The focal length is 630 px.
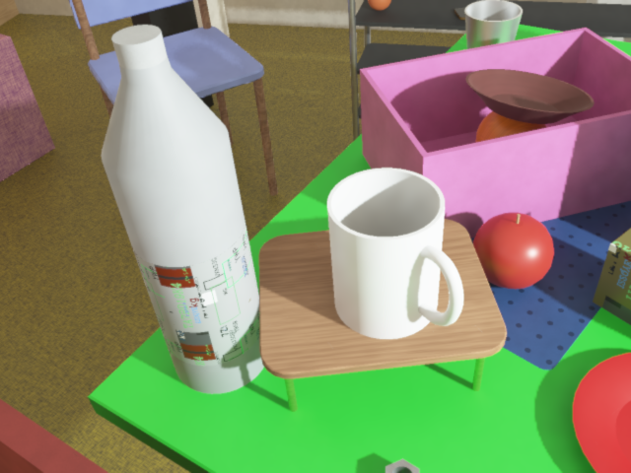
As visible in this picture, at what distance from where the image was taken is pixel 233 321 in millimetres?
513

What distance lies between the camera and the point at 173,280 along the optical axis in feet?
1.542

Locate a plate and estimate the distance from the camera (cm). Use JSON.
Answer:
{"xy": [527, 96], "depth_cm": 75.1}

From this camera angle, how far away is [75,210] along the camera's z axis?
7.139 feet

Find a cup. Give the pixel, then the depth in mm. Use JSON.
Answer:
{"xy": [491, 29], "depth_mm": 908}

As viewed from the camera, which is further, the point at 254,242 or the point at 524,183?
the point at 254,242

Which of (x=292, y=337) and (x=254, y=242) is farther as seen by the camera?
(x=254, y=242)

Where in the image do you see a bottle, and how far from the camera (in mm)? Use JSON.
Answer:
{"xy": [183, 217], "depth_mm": 432}

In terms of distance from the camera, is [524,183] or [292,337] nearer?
[292,337]

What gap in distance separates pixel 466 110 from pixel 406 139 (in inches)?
8.65

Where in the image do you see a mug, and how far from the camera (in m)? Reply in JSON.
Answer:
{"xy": [392, 267], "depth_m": 0.452}

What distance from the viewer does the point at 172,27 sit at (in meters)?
2.332

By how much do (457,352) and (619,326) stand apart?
0.647 feet

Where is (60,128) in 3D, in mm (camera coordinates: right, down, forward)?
(-1043, -442, 2610)

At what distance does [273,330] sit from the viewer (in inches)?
20.44

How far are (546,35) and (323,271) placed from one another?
17.86 inches

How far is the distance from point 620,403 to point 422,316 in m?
0.183

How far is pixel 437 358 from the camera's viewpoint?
487 millimetres

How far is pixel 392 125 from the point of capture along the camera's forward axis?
67.6 cm

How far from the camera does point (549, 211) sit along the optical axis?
27.40 inches

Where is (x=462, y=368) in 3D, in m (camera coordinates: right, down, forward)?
(0.131, 0.117, 0.562)
